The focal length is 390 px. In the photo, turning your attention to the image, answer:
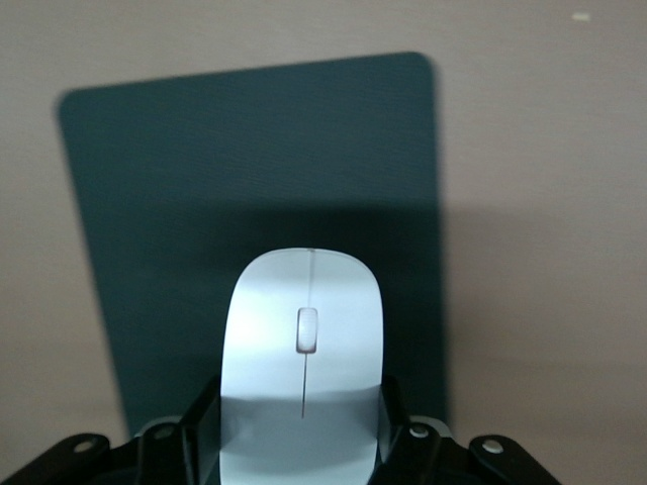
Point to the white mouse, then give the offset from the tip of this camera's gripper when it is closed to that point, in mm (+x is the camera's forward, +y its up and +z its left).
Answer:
(304, 345), offset (-32, 29, -3)

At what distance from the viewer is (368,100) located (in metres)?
0.163

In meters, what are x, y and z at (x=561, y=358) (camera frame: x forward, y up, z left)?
(0.184, -0.053, -0.111)

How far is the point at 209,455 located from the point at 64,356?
0.109m

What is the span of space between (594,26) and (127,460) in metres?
0.224

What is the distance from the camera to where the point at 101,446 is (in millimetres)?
106

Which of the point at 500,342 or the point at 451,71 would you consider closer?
the point at 451,71

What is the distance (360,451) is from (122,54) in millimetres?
181

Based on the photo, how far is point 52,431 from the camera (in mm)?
200

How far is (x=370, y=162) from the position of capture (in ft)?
0.551

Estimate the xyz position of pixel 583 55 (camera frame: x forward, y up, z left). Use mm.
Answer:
(157, 78, -104)

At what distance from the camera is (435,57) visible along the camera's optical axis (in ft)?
0.522

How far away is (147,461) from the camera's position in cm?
9.8

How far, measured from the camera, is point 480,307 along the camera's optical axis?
18.0cm

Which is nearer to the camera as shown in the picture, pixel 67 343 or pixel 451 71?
pixel 451 71

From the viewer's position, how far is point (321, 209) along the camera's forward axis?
0.173 m

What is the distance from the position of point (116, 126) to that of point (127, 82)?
0.063ft
